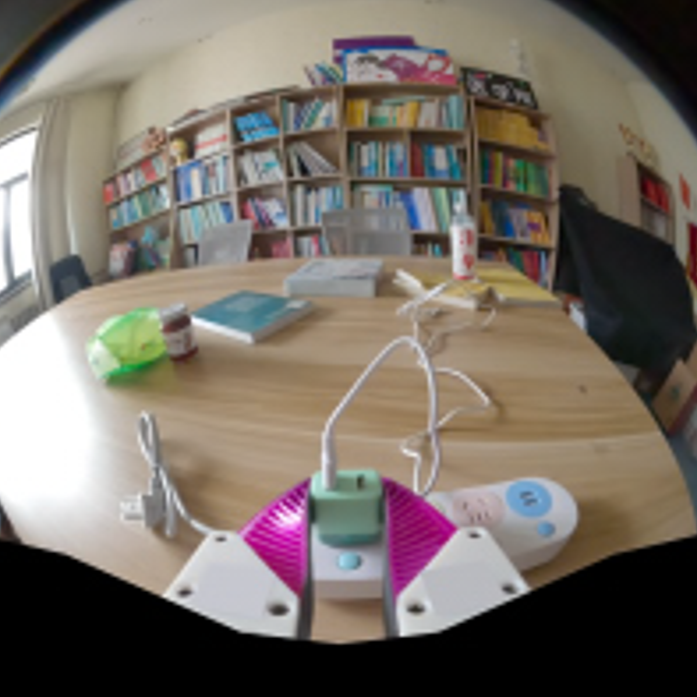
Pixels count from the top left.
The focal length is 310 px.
Input: What's the additional depth of point 560,214 compared with point 458,323 in meters? No need to be exact. Tell me briefly.
Output: 1.02 metres.
Input: What's the additional depth of point 444,302 compared with point 543,557 in meters? No need to be exact. Tell me briefly.
Output: 0.50 metres.
Input: What's the additional depth of point 114,171 compared with point 429,550 in meters? No need to be exact. Tell me briefly.
Output: 2.01 metres.
Input: How far apart, point to point, are point 458,323 and point 550,330 in meters? No need to be exact. Tell me briefly.
Output: approx 0.20 metres
Input: Guess how far point 550,330 is from the lens. Measure in meters. No need to be exact. Tell me briefly.
Output: Depth: 0.52 metres.
Input: Please estimate how far point 543,557 lies from point 560,214. Measure in meters. No need to be exact. Tell me briefly.
Output: Straight line: 2.22 metres.
Input: Say how far point 444,302 is from point 429,550. Measure in meters. No need to be exact. Tell me briefly.
Output: Around 0.62 metres, point to point.
